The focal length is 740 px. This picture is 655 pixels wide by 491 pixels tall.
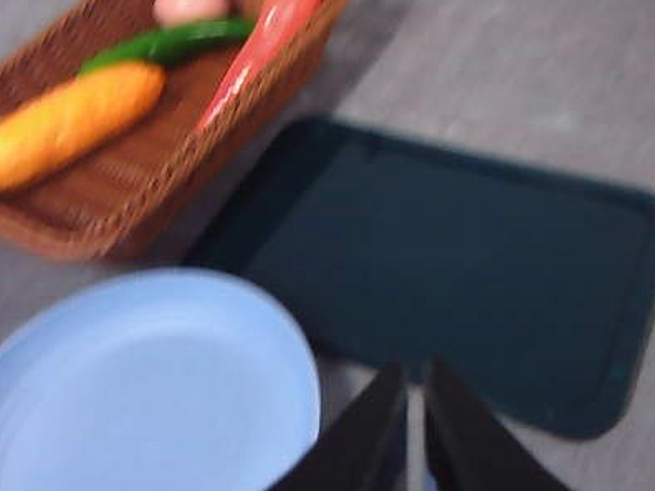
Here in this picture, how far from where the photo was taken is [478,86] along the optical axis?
0.519 meters

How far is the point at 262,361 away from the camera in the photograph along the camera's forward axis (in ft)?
1.351

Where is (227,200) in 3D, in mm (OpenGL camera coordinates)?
(-65, 29, -496)

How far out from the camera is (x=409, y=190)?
0.467 meters

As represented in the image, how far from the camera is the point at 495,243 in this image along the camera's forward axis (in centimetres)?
42.7

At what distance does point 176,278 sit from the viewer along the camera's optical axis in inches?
17.08

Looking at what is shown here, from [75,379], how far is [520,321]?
0.246 meters

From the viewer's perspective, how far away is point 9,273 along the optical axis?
1.661 ft

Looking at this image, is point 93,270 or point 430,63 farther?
point 430,63

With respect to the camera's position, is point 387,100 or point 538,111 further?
point 387,100

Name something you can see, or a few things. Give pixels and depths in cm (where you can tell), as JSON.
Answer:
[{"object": "orange-yellow corn", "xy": [63, 123], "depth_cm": 51.8}, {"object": "blue plate", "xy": [119, 429], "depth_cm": 41.4}, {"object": "flat black tray", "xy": [450, 270], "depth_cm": 42.3}, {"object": "brown wicker basket", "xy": [119, 210]}, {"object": "red-orange carrot", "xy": [255, 57], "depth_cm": 50.4}, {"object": "green pepper", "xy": [167, 43], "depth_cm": 56.3}]

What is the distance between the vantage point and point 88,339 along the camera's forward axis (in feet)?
1.446

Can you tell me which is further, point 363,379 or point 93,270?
point 93,270

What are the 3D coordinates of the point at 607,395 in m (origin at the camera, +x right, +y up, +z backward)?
(0.136, -0.074, -0.357)

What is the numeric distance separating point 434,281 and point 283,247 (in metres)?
0.099

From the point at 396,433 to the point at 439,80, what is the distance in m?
0.464

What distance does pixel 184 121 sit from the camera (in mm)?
546

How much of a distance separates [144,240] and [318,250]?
105 millimetres
